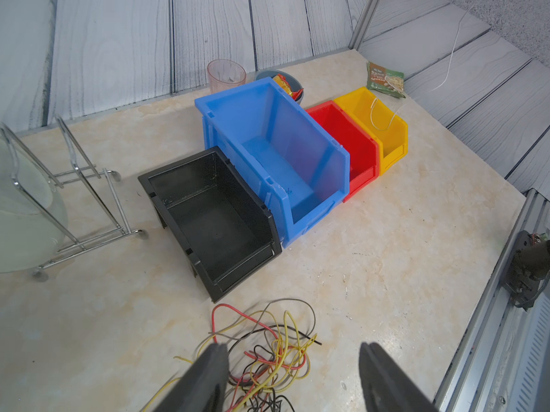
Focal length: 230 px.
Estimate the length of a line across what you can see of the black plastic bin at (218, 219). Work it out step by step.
Physical size ≈ 18.2 cm
Opposite edges: (178, 161), (252, 272)
Apparent size = √((252 - 178)² + (272 - 161)²) = 133 px
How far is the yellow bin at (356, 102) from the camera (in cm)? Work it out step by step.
Physical size ≈ 18.0 cm
Opposite edges: (356, 90), (399, 159)
Apparent size = √((399 - 356)² + (159 - 90)²) = 81 px
Distance = focal length · physical size / apparent size = 230 · 18.0 / 81 = 51.1 cm
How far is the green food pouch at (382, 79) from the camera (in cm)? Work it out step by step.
Physical size ≈ 11.7 cm
Opposite edges: (368, 75), (403, 85)
Apparent size = √((403 - 368)² + (85 - 75)²) = 36 px
Distance = focal length · physical size / apparent size = 230 · 11.7 / 36 = 74.8 cm
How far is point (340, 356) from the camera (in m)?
0.334
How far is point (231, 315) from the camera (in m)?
0.321
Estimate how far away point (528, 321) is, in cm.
44.4
